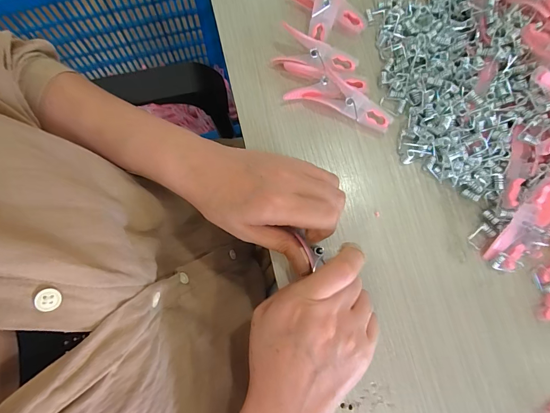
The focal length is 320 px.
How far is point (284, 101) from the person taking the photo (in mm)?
304

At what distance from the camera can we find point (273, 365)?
212 millimetres

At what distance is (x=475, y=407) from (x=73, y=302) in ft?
0.974

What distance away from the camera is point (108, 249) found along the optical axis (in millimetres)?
200

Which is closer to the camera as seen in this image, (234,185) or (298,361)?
(298,361)

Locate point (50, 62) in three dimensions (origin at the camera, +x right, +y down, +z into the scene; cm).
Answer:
(-19.7, -12.6, 28.6)

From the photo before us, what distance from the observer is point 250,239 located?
0.832ft

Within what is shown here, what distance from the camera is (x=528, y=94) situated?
279 mm

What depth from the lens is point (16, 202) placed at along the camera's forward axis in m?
0.167

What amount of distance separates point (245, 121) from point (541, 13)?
27.3 centimetres

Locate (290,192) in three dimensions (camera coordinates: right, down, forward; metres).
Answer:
(0.010, -0.010, 0.228)

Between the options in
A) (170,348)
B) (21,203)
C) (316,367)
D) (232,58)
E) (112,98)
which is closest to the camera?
(21,203)

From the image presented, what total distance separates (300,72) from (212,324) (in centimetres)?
24.6

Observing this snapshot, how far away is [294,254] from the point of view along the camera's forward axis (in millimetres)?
250

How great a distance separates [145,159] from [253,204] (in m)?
0.098

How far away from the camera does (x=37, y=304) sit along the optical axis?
0.160 meters

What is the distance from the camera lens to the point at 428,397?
25.3 cm

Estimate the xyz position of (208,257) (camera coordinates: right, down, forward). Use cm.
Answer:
(-6.8, 5.3, 33.0)

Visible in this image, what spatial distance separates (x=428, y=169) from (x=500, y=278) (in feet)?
0.365

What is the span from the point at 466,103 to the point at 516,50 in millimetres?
64

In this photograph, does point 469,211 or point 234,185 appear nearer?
point 234,185

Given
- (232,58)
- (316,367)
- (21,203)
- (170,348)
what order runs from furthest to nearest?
(232,58) > (170,348) > (316,367) > (21,203)

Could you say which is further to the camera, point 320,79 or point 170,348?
point 320,79
